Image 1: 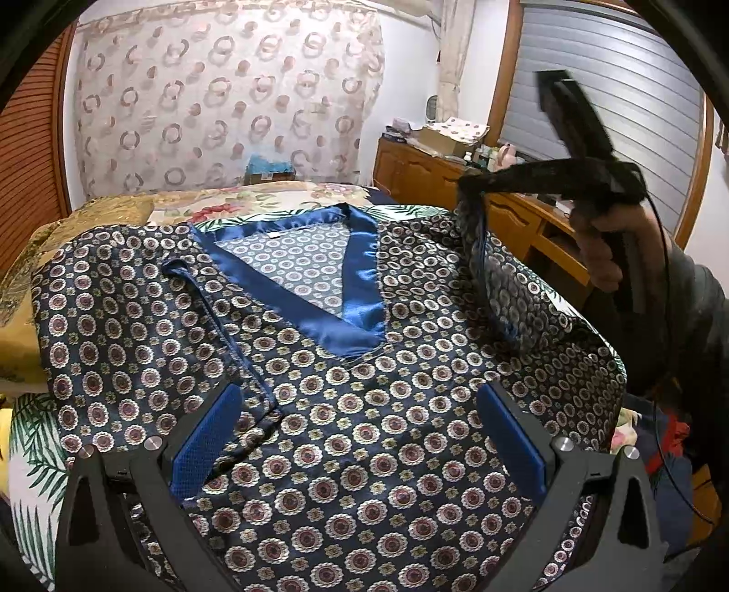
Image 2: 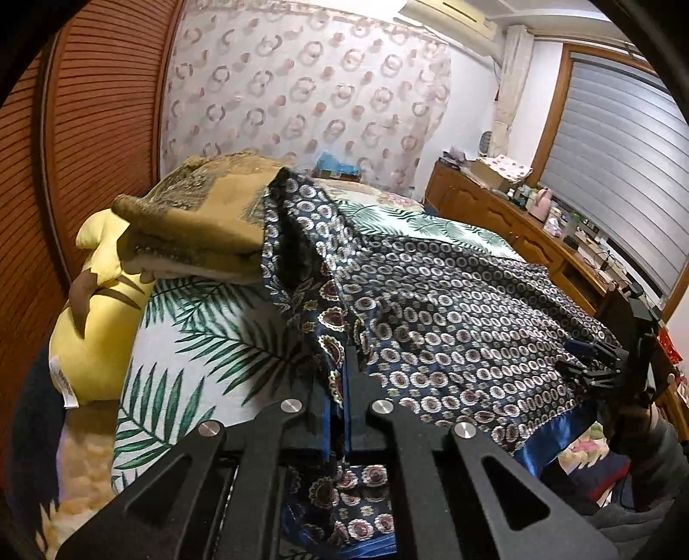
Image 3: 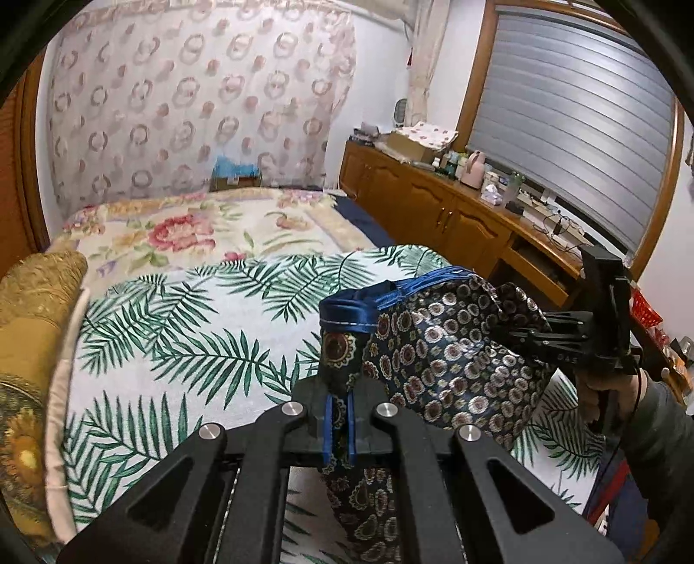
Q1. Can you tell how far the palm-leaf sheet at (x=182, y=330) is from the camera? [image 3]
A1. Around 0.218 metres.

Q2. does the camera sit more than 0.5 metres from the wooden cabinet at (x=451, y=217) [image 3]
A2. yep

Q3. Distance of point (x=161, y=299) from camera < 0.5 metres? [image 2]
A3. yep

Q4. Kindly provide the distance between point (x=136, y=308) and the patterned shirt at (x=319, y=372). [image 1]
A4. approx 0.162 metres

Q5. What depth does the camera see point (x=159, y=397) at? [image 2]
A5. Somewhere near 0.140 metres.

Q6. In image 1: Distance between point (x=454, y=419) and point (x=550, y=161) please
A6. The distance is about 0.204 metres.

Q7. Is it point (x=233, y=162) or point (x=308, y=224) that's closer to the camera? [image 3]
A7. Point (x=308, y=224), it seems.

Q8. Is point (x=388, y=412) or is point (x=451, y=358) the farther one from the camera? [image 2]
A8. point (x=451, y=358)

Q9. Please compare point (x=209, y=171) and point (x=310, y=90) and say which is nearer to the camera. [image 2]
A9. Looks like point (x=209, y=171).

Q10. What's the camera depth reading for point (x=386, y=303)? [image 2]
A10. Maybe 0.249 metres.

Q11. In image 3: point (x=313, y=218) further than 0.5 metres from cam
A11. yep

